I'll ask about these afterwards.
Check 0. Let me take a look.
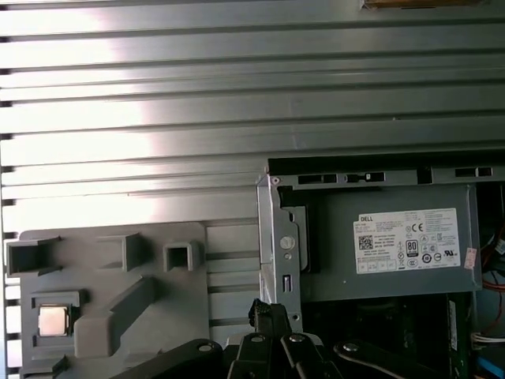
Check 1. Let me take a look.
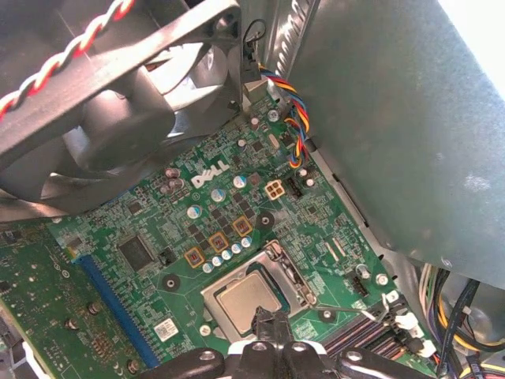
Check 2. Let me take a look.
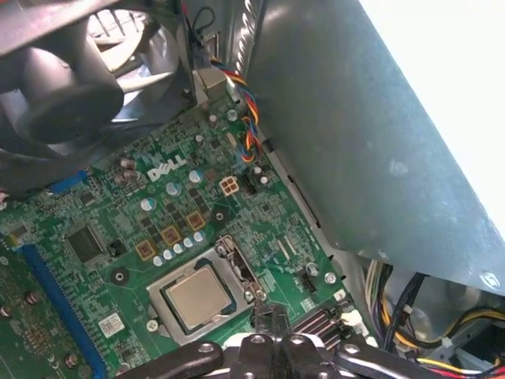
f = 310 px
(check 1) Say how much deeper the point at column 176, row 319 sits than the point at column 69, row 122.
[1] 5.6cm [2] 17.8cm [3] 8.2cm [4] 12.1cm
4
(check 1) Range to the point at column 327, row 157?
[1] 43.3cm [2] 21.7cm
2
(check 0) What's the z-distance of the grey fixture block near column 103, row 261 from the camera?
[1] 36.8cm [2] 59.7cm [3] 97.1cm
1
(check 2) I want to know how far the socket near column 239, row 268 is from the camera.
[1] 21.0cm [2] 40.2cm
1
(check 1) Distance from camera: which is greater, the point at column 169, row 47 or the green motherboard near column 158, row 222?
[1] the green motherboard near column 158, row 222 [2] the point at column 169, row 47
1
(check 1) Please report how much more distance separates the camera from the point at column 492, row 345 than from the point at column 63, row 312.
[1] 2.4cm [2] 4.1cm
2
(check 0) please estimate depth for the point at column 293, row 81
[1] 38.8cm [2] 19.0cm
1
